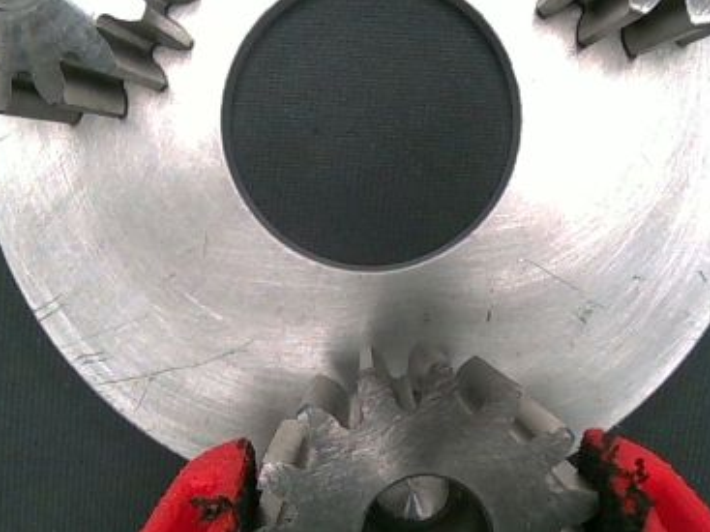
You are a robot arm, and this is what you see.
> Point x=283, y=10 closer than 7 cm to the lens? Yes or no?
no
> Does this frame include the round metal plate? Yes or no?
yes
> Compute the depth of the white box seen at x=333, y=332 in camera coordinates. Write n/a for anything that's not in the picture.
n/a
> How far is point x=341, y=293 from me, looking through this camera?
about 13.1 cm
